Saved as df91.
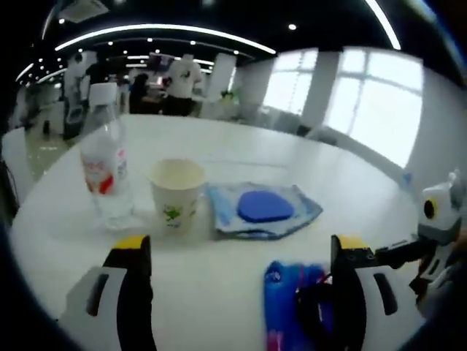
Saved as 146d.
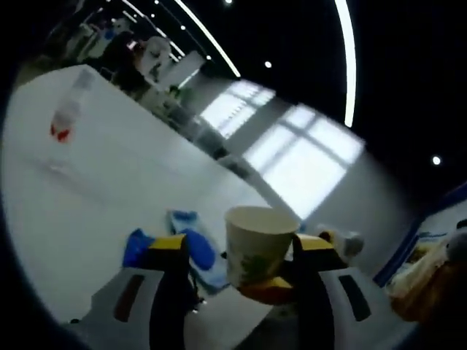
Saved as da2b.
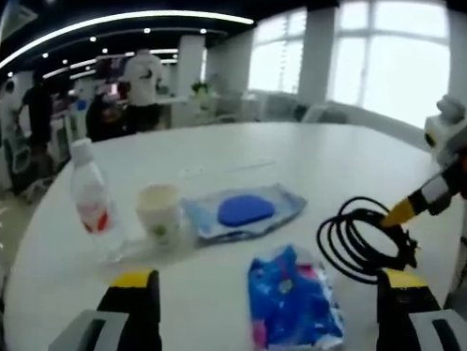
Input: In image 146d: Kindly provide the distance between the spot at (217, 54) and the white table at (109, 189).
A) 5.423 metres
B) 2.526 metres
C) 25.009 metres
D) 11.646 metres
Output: A) 5.423 metres
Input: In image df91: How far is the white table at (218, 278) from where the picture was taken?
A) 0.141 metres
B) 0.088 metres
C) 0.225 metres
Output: A) 0.141 metres
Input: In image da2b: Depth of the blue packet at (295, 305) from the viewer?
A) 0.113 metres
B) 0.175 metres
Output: B) 0.175 metres
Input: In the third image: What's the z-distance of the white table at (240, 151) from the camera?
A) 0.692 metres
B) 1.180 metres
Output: A) 0.692 metres
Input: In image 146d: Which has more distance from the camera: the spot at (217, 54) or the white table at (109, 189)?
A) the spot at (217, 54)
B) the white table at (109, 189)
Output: A) the spot at (217, 54)
